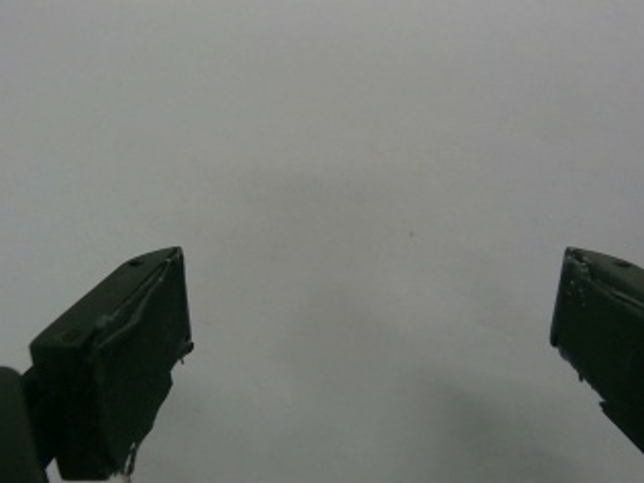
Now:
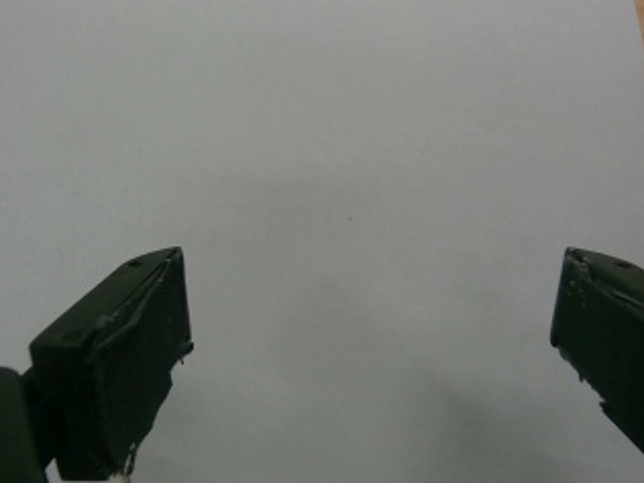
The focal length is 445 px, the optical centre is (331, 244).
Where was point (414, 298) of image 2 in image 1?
[476, 313]
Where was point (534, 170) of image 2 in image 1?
[597, 182]
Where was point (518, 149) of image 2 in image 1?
[579, 160]
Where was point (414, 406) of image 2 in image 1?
[479, 426]
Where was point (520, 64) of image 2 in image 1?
[579, 70]
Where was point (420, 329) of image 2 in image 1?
[483, 345]
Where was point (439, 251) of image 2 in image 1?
[500, 265]
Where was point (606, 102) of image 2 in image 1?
out of view
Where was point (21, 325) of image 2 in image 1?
hidden
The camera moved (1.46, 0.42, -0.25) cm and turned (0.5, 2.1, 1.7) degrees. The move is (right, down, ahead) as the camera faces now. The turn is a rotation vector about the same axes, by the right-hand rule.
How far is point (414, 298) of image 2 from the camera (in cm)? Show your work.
In image 1: (476, 313)
Lens distortion: small
Corrected for the turn = (476, 313) rotated by (-0.5, -2.1, -1.7) degrees = (460, 312)
Parallax in x = 460 - 414 = 46 px
Pixels from centre = 460 - 331 = 129 px
Depth = (focal length * move right - pixels from centre * move ahead) / parallax = (445 * 1.46 - 129 * (-0.25)) / 46 = (649.7 - (-32.25)) / 46 = 681.95 / 46 = 14.8 cm
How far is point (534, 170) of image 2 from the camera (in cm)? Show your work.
In image 1: (597, 182)
Lens distortion: small
Corrected for the turn = (597, 182) rotated by (-0.5, -2.1, -1.7) degrees = (573, 180)
Parallax in x = 573 - 534 = 39 px
Pixels from centre = 573 - 331 = 242 px
Depth = (focal length * move right - pixels from centre * move ahead) / parallax = (445 * 1.46 - 242 * (-0.25)) / 39 = (649.7 - (-60.5)) / 39 = 710.2 / 39 = 18.2 cm
